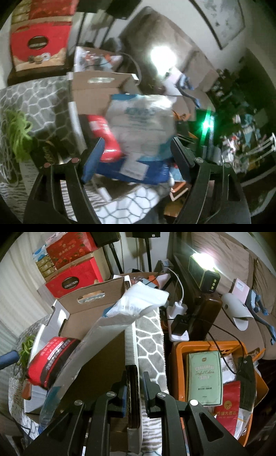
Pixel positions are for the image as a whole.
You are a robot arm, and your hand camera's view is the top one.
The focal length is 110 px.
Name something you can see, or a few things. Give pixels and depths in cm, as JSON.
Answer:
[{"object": "cardboard box wall", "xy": [93, 96], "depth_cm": 25.4}, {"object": "red packet", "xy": [107, 137], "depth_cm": 16.6}]

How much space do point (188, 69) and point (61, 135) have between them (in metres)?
1.330

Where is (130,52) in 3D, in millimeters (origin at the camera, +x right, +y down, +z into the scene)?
(-49, -423, 680)

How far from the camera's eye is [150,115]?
0.224m

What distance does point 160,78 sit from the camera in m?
0.485

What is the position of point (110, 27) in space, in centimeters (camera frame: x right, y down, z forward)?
(-20.8, -66.0, 63.1)

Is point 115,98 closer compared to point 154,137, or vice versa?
point 154,137

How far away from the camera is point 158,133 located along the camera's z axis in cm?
19.8

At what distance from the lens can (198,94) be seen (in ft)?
4.536

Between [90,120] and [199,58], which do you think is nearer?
[90,120]

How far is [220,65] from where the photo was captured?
1769mm

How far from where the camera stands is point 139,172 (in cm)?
14.8

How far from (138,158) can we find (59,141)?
143 millimetres

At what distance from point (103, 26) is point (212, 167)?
41.97 inches

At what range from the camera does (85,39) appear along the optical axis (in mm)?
721

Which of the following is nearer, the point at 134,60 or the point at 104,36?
the point at 134,60

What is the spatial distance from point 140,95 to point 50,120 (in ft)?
0.720

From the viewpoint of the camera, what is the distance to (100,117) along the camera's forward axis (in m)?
0.184
